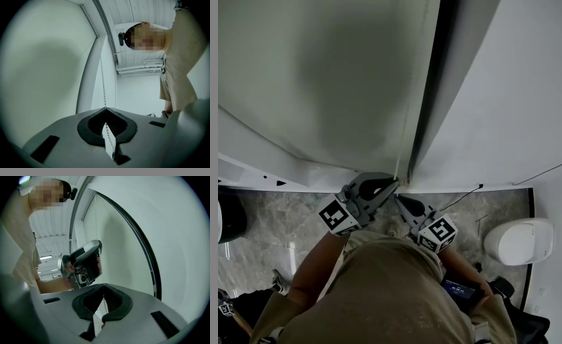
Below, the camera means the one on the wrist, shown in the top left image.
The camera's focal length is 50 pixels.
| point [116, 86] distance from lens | 1.13 m. |
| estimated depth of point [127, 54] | 1.46 m. |
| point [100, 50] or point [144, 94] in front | Point [100, 50]. |
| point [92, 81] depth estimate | 0.29 m. |
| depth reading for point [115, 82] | 1.04 m. |
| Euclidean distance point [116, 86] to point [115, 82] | 0.13 m. |
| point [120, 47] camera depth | 1.19 m. |
